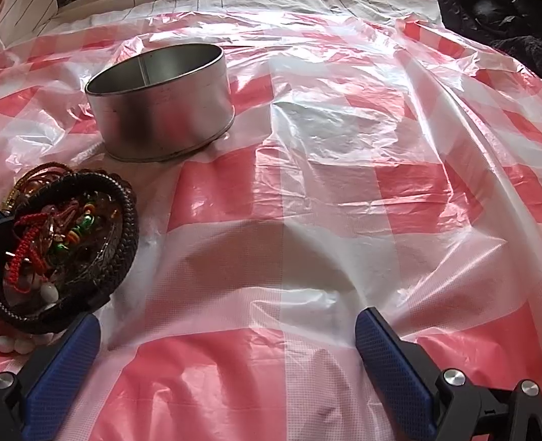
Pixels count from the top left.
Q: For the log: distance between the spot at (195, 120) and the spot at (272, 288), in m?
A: In the real scene, the spot at (195, 120) and the spot at (272, 288) are separated by 0.113 meters, point to point.
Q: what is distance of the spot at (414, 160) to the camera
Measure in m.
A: The camera is separated from the spot at (414, 160) by 0.178 meters.
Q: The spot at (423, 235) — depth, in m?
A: The spot at (423, 235) has a depth from the camera of 0.140 meters.
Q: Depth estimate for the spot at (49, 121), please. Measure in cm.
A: Looking through the camera, the spot at (49, 121) is about 20.6 centimeters away.
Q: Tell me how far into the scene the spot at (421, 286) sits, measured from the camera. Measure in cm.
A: The range from the camera to the spot at (421, 286) is 12.2 centimeters.
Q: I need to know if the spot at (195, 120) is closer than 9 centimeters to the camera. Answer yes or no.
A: No
